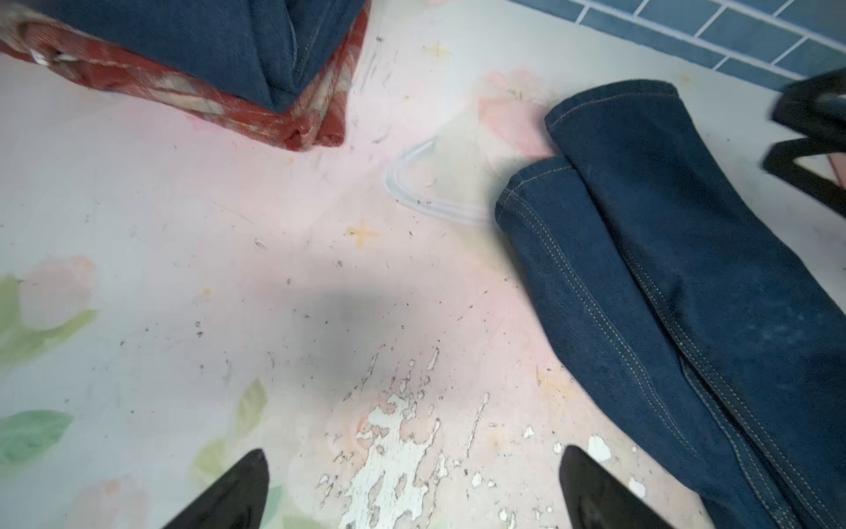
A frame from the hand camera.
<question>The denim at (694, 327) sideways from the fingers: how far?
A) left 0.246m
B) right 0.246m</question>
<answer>B) right 0.246m</answer>
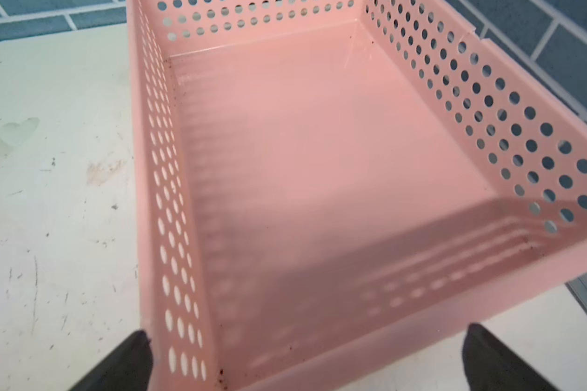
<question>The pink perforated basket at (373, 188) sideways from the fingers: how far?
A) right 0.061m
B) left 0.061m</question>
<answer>A) right 0.061m</answer>
